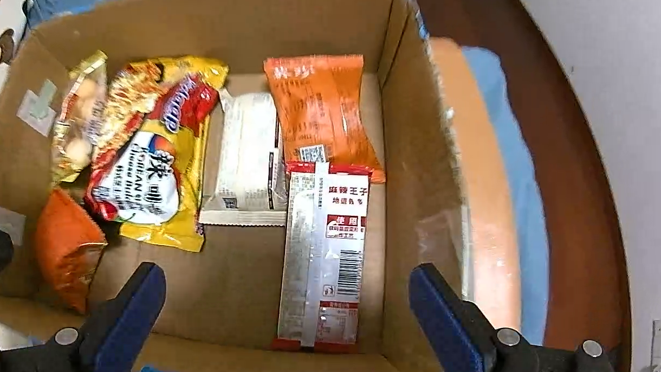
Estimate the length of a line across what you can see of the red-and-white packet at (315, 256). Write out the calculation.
Real span: about 5.3 cm
Opposite edges: (285, 254), (363, 260)
Span in the image = sqrt((363 - 285)^2 + (260 - 254)^2) = 78 px
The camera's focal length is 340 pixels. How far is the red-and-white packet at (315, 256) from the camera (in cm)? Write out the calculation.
Distance from the camera = focal length * real span / span in the image = 340 * 5.3 / 78 = 23.1 cm
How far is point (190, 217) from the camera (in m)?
0.24
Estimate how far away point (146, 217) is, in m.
0.24
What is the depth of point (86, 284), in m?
0.23
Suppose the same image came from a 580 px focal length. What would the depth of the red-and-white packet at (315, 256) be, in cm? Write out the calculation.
Distance from the camera = focal length * real span / span in the image = 580 * 5.3 / 78 = 39.4 cm
